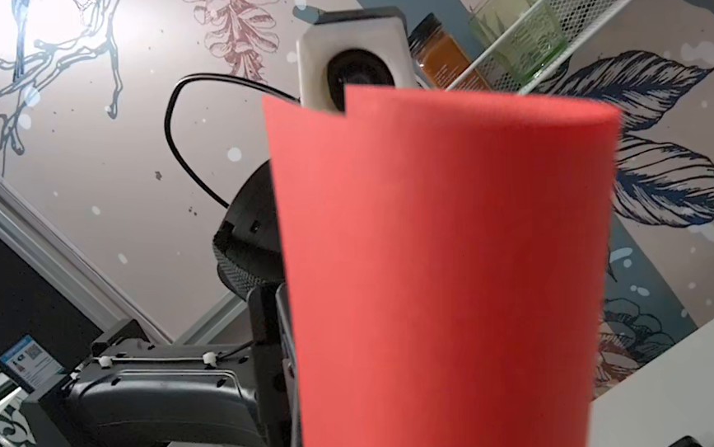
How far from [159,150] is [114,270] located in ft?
0.550

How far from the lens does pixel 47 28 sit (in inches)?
28.69

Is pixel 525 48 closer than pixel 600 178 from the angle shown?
No

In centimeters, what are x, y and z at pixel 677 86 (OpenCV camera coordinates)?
(35.8, -14.3, 58.9)

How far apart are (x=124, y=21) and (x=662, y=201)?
64.6 cm

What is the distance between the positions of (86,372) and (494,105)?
389 mm

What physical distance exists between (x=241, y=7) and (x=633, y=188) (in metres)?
0.486

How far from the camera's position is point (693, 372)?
0.524 meters

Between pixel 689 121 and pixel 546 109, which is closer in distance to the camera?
pixel 546 109

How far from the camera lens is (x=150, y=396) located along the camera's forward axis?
0.353m

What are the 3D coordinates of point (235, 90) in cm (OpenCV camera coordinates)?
(-13.2, -13.8, 70.4)

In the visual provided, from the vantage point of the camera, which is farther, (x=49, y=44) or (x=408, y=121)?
(x=49, y=44)

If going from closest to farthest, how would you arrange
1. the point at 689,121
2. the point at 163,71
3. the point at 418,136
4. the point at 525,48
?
the point at 418,136 → the point at 525,48 → the point at 689,121 → the point at 163,71

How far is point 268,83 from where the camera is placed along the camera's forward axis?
694 mm

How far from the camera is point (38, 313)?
0.894 meters

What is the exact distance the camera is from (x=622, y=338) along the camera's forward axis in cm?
67.0

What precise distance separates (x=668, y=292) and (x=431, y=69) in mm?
395

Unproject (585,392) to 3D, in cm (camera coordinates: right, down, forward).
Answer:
(2.9, 2.0, 6.4)

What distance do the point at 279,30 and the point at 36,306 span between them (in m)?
0.537

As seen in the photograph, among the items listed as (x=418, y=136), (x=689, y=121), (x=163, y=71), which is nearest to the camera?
(x=418, y=136)

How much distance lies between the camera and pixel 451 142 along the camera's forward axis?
0.179 ft

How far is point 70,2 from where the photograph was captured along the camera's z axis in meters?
0.716

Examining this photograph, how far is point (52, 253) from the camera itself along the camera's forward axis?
0.783 meters
